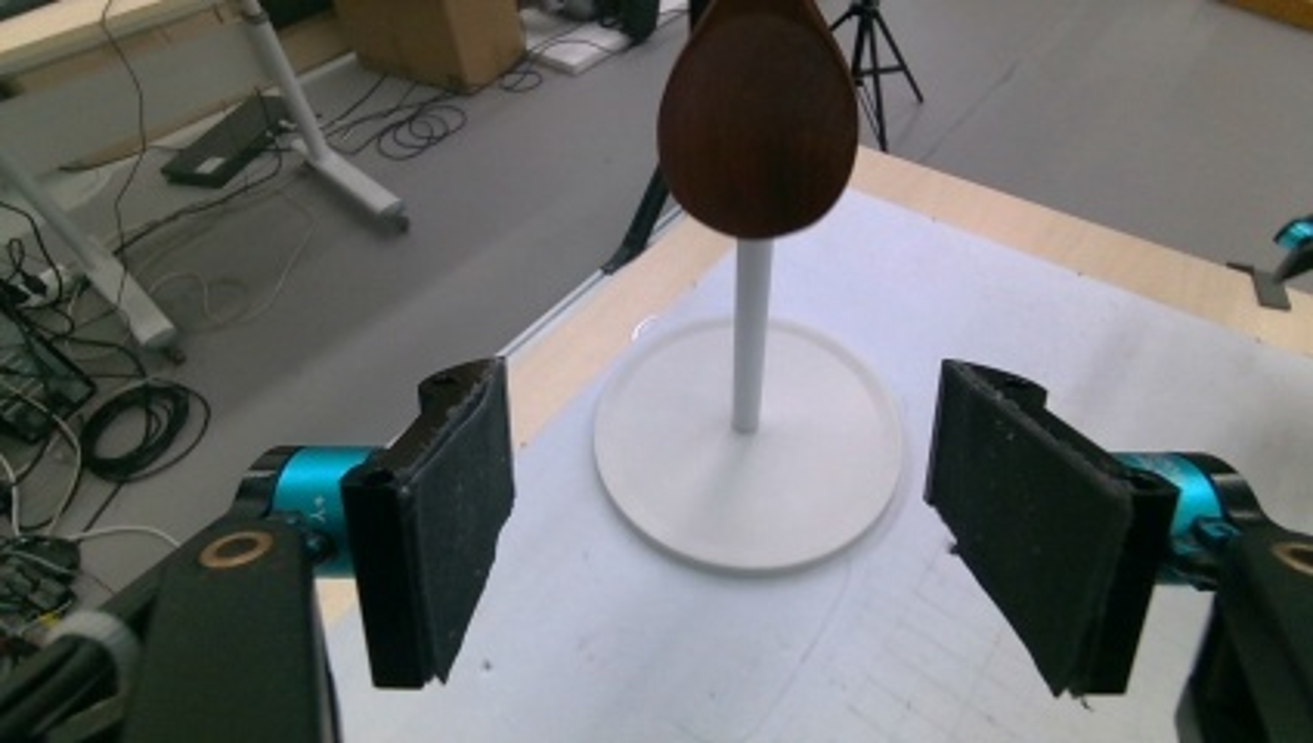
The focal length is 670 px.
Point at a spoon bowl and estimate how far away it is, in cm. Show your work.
Location: (757, 131)
Opposite edges: (658, 119), (856, 119)
Size in the image = 856 − 658 = 198 px
Real size ≈ 7.2 cm
Distance = focal length × real size ÷ size in the image = 670 × 7.2 ÷ 198 = 24.4 cm
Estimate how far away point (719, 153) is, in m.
0.250
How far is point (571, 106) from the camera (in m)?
2.003
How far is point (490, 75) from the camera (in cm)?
213.2
